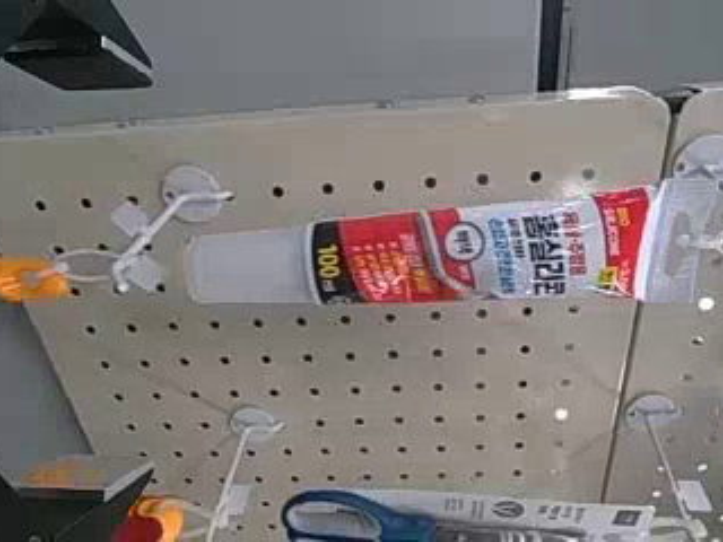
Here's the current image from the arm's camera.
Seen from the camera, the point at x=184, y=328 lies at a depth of 0.333 metres.
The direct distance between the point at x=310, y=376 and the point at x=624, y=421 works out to 0.226 metres.
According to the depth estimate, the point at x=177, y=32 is 0.278 metres from the camera.
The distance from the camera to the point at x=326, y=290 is 0.193 metres.
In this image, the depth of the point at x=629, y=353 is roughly 0.312 metres.
